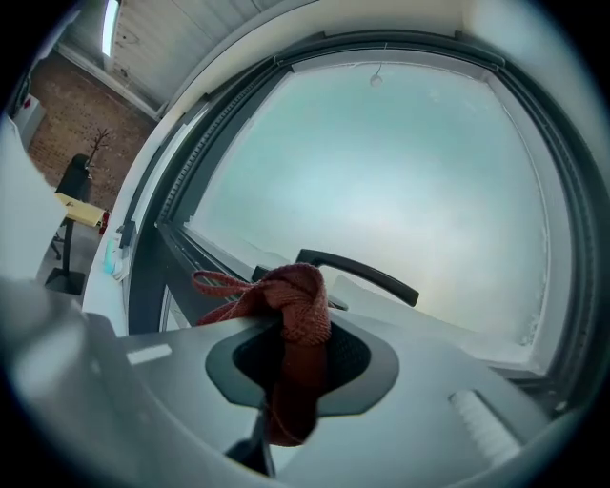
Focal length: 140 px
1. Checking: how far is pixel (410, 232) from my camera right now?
15.3 centimeters
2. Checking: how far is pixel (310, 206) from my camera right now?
21.4 centimeters
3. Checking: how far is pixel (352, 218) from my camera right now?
18.5 centimeters
